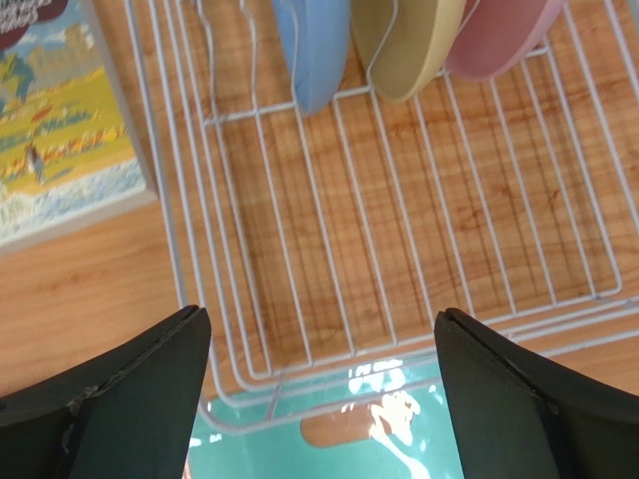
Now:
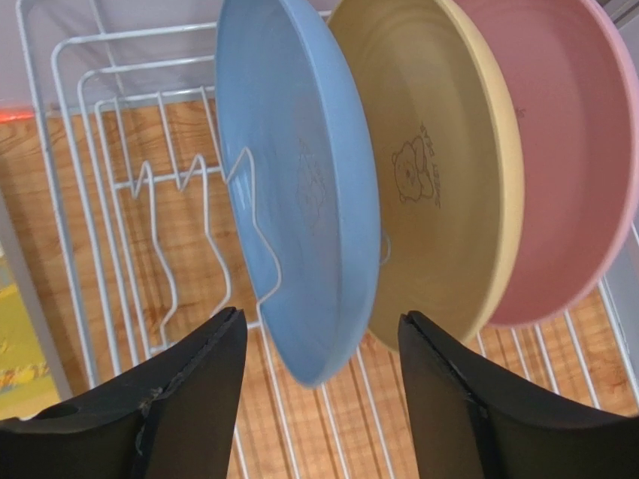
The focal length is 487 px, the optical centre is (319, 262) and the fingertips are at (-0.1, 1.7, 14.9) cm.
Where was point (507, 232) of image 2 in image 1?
out of view
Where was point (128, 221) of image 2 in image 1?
[190, 30]
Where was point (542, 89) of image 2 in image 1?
out of view
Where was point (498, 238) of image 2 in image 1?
out of view
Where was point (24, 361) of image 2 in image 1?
[110, 124]
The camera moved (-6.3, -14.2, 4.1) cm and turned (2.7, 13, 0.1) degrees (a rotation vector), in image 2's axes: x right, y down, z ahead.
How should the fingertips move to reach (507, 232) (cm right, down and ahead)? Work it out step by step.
Same point in image 1: out of view, so can't triangulate
Estimated depth ≈ 17.9 cm
Right of the camera = (x − centre x) × depth ÷ focal length = (507 − 319) × 17.9 ÷ 487 = 6.9 cm
Down from the camera = (y − centre y) × depth ÷ focal length = (232 − 262) × 17.9 ÷ 487 = -1.1 cm
From the fingertips = (right, down, depth) − fingertips = (6.9, -1.1, 17.9) − (-0.1, 1.7, 14.9) = (7.0, -2.8, 3.0) cm
Between the fingers? no
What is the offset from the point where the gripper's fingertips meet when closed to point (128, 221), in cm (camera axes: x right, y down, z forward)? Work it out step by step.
Same point in image 1: (190, 30)
Lens distortion: small
Without the rotation = (190, 30) rotated by (-2.7, -13, -0.1) degrees = (66, 38)
Disparity in y = 38 − 221 = -183 px
Pixels from centre = 38 − 262 = -224 px
Depth = (focal length × move down − pixels from centre × move ahead) ÷ disparity = (487 × (-14.2) − (-224) × 4.1) ÷ (-183) = (-6915.4 − (-918.4)) ÷ (-183) = -5997 ÷ (-183) = 32.8 cm
Right of the camera = (x − centre x) × depth ÷ focal length = (128 − 319) × 32.8 ÷ 487 = -12.9 cm
Down from the camera = (y − centre y) × depth ÷ focal length = (221 − 262) × 32.8 ÷ 487 = -2.8 cm
From the fingertips = (right, down, depth) − fingertips = (-12.9, -2.8, 32.8) − (-0.1, 1.7, 14.9) = (-12.8, -4.5, 17.9) cm
Between the fingers? no
